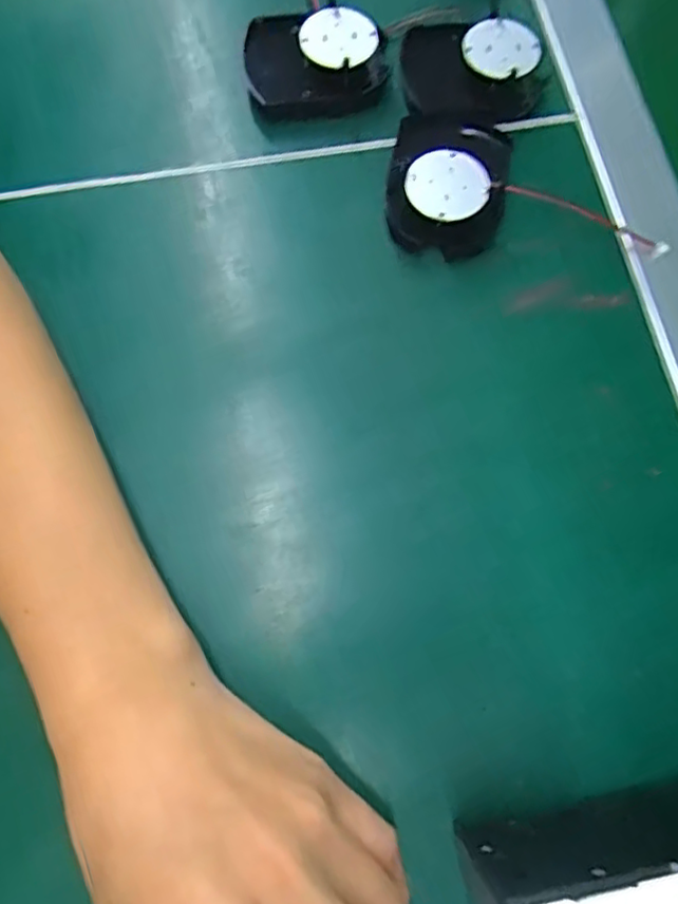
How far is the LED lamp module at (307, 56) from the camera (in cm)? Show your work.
Opposite edges: (243, 64), (388, 64)
Real size: about 7.6 cm
Apparent size = 388 - 243 = 145 px
Focal length: about 640 px
Distance from the camera = focal length * real size / apparent size = 640 * 7.6 / 145 = 33.5 cm
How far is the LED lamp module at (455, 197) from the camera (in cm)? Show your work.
Opposite edges: (448, 118), (448, 262)
Real size: about 7.1 cm
Apparent size = 262 - 118 = 144 px
Distance from the camera = focal length * real size / apparent size = 640 * 7.1 / 144 = 31.6 cm
